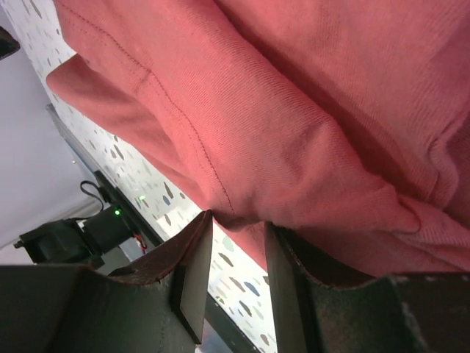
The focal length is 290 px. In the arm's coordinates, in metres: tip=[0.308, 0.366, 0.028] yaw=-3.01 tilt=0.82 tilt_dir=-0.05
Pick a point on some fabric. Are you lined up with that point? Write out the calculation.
Fabric: pixel (311, 117)
Going straight down, the gripper lands at: (238, 215)
Offset right in the picture ≈ 0.032 m
Offset up in the picture ≈ 0.070 m
Picture right, in the arm's axes = (cos(yaw), sin(yaw)) = (cos(-3.01), sin(-3.01)) = (-0.991, -0.131)
Picture up, in the arm's axes = (-sin(yaw), cos(yaw)) = (0.131, -0.991)
Move = offset right × picture right + offset up × picture up = 0.032 × (-0.991, -0.131) + 0.070 × (0.131, -0.991) = (-0.023, -0.074) m
Goal = tip + move = (0.308, 0.366) + (-0.023, -0.074) = (0.285, 0.292) m
Length of the move = √((-0.023)² + (-0.074)²) = 0.077 m
Lined up (within 0.02 m)? 0.077 ≥ 0.02, so no
